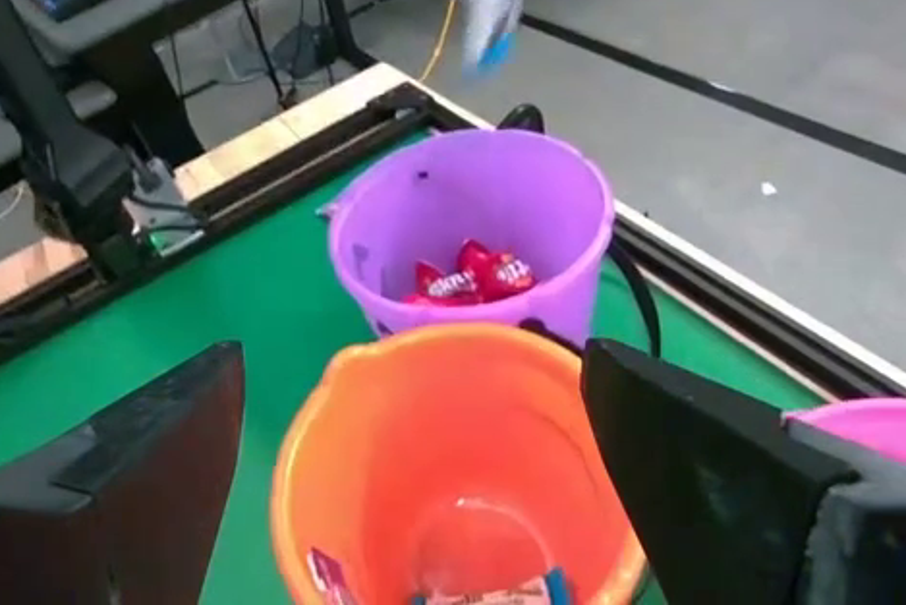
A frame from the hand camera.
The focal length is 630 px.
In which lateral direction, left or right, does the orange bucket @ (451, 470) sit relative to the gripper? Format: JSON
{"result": "right"}
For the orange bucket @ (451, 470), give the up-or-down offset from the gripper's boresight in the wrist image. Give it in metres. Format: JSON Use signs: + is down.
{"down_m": 0.196}
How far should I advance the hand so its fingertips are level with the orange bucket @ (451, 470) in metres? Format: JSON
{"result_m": 0.216}
